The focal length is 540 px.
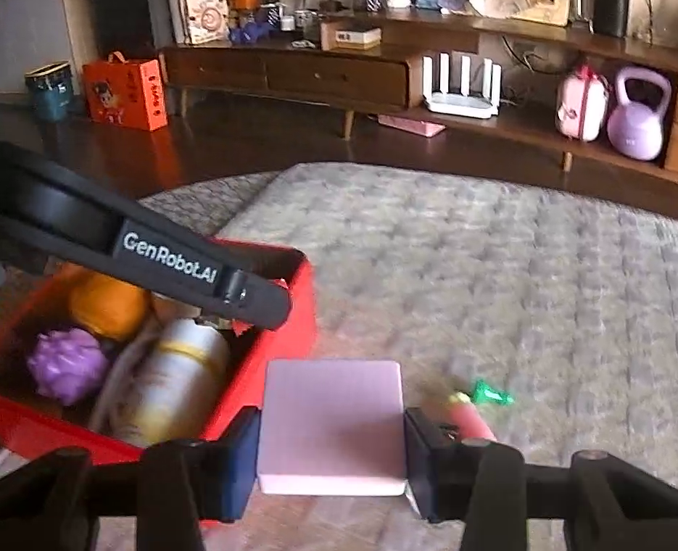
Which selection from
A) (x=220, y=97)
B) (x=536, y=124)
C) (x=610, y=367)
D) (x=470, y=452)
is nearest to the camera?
(x=470, y=452)

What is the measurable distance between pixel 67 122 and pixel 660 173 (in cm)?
264.2

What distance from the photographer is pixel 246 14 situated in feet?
6.930

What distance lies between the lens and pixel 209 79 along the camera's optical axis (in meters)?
2.089

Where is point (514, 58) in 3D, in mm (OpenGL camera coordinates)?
(626, 779, -1755)

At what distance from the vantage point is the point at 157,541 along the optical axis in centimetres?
6.1

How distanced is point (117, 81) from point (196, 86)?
0.379m

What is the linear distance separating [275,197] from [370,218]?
4.19 inches

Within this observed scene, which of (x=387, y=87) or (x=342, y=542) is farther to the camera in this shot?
(x=387, y=87)

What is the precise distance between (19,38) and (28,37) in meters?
0.130

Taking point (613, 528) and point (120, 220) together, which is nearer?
point (613, 528)

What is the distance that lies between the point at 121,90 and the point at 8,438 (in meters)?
2.239

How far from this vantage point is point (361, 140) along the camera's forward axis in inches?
76.60

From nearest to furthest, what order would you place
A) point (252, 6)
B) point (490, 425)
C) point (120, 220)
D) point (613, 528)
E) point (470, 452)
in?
point (613, 528), point (470, 452), point (120, 220), point (490, 425), point (252, 6)

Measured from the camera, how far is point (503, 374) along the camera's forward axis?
0.349m

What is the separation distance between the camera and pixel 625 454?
28.5cm

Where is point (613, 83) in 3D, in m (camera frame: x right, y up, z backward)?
(0.822, 0.582, -1.405)

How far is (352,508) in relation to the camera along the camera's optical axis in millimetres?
273

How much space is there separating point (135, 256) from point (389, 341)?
278 millimetres

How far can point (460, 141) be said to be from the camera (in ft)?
6.257

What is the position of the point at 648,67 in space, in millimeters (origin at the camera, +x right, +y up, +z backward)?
(896, 611, -1299)

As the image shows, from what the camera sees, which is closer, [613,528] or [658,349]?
[613,528]

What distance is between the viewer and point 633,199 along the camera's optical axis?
1506 millimetres
